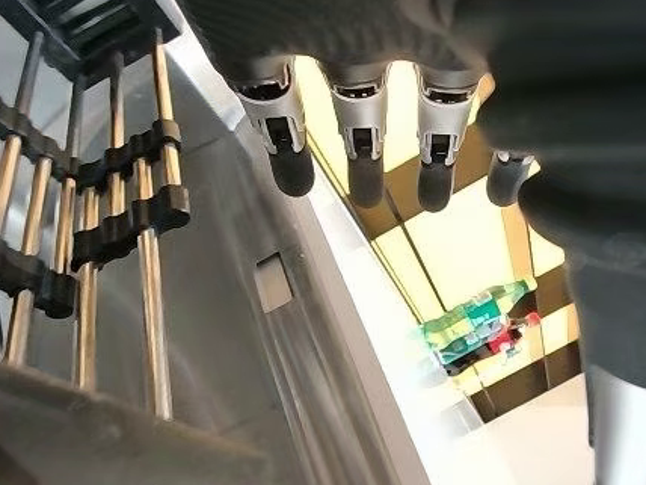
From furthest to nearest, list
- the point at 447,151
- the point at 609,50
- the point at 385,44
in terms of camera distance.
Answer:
the point at 447,151 → the point at 385,44 → the point at 609,50

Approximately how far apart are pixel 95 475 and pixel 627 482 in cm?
11.9

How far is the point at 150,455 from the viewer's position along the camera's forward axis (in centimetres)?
10.6

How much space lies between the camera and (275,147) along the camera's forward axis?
0.519 feet

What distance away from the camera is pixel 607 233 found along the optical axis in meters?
0.06

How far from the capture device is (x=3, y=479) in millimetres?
78

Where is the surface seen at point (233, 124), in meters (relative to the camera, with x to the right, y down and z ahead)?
(-0.075, -0.101, 0.444)

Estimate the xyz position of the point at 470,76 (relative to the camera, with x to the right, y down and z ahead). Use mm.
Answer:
(37, -41, 118)

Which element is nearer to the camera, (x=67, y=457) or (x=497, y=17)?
(x=497, y=17)

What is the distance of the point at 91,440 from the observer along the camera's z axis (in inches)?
3.72

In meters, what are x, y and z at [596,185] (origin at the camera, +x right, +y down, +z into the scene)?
(0.036, -0.008, 0.059)

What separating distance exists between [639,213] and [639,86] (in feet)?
0.05

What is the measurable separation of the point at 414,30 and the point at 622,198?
0.132 ft

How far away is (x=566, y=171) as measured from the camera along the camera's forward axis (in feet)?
0.20

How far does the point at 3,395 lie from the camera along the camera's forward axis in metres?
0.09

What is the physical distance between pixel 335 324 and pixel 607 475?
0.18m

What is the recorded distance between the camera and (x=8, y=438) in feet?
0.27

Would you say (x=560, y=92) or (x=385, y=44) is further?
(x=385, y=44)

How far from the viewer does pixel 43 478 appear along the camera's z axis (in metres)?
0.08

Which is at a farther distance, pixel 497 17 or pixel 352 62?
pixel 352 62

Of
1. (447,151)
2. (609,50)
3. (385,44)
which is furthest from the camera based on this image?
(447,151)

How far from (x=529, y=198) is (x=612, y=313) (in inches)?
0.92

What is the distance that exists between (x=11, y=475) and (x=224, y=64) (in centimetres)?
8.0
